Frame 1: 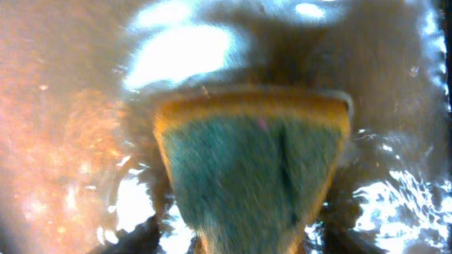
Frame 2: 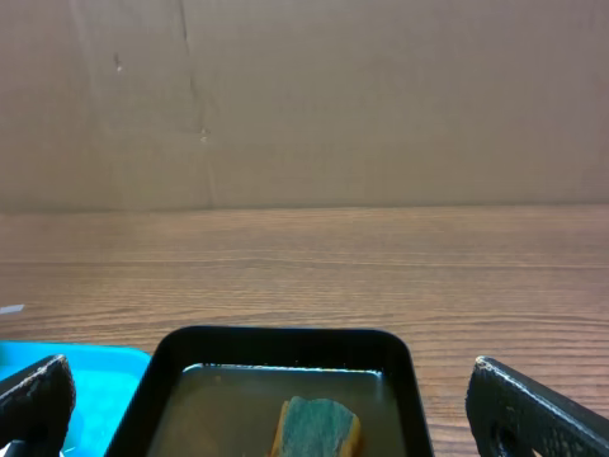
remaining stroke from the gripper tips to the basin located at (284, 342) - 18.7 cm
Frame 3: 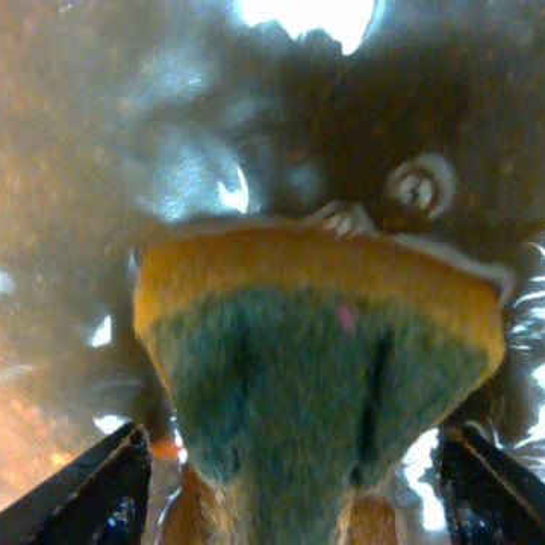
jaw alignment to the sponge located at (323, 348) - right 0.5 cm / up 3.0 cm
